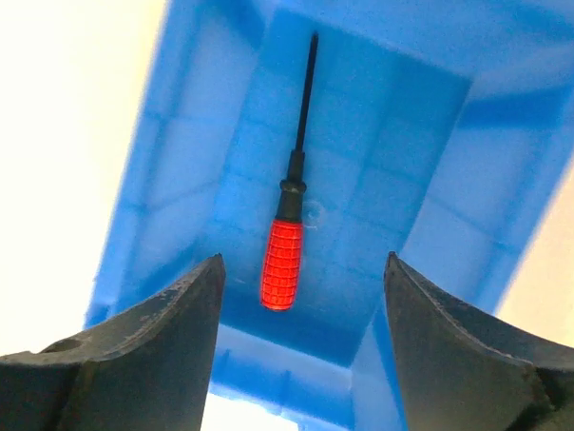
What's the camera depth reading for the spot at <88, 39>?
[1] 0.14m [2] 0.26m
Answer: 2
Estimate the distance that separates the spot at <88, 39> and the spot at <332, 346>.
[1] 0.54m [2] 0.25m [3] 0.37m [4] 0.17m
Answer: 2
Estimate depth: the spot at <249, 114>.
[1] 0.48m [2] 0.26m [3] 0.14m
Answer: 2
